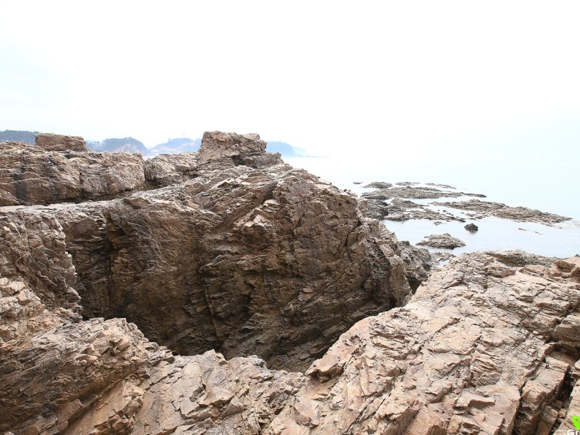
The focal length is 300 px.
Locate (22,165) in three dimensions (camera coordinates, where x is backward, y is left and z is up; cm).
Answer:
(-1088, 1020, 198)

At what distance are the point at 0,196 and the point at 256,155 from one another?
12.0 metres

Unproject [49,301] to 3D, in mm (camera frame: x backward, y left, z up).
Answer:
(-8208, 6920, -2410)

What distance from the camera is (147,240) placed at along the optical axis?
39.0ft

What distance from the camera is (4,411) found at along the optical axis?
5442mm

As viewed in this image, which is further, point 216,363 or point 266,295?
point 266,295

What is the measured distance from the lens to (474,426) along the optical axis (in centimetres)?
653

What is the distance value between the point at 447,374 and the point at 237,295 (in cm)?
878

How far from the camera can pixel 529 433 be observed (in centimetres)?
685

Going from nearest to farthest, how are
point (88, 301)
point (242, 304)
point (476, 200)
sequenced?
1. point (88, 301)
2. point (242, 304)
3. point (476, 200)

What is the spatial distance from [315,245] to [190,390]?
341 inches

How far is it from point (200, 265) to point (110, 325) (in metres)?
5.68

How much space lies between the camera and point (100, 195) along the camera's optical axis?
1243cm

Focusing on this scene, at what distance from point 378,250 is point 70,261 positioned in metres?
13.7

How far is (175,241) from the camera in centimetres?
1248

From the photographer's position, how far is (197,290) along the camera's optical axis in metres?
13.3

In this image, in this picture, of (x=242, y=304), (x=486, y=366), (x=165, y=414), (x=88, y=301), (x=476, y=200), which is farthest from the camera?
(x=476, y=200)

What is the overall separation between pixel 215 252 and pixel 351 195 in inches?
286

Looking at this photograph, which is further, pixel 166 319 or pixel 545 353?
pixel 166 319

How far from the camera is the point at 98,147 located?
82.4ft

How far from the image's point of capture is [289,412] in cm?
726

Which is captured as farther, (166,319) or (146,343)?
(166,319)

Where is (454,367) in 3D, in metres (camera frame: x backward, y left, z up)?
(-7.95, -4.19, -3.85)
